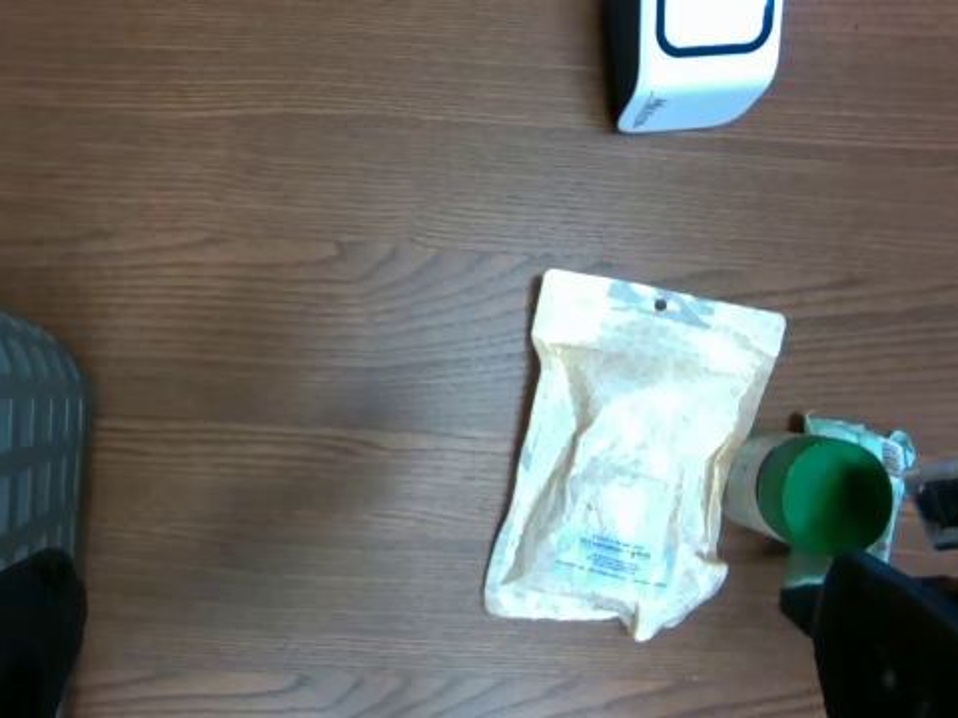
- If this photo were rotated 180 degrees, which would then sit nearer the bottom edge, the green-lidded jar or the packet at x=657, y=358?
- the packet
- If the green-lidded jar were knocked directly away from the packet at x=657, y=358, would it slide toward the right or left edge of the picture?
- right
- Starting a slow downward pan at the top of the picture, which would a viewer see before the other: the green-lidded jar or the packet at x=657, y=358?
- the packet
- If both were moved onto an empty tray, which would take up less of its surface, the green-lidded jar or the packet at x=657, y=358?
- the green-lidded jar
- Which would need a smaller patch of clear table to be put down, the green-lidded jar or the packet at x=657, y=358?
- the green-lidded jar
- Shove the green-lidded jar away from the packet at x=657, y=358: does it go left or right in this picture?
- right
